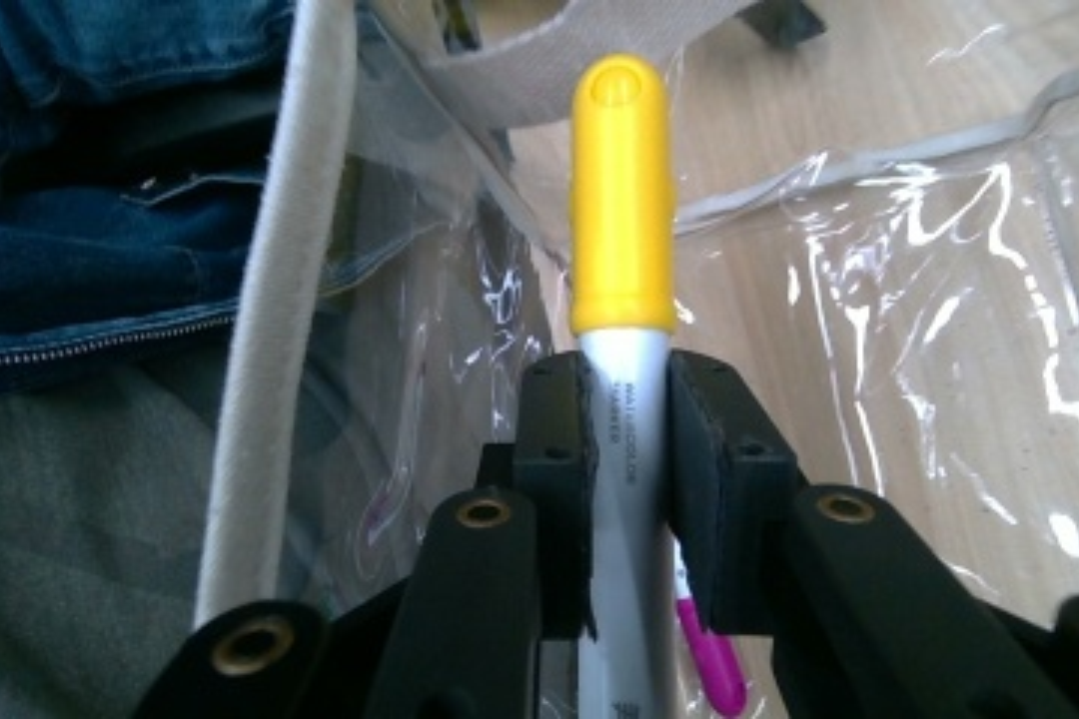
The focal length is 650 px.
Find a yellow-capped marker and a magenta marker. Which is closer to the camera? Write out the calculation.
Yellow-capped marker: pixel (624, 187), depth: about 11.1 cm
Magenta marker: pixel (711, 669), depth: about 24.6 cm
Compare the depths: 11.1 < 24.6
Closer to the camera: yellow-capped marker
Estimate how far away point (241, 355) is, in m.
0.086
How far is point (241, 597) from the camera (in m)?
0.075
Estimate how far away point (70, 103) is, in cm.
34.1
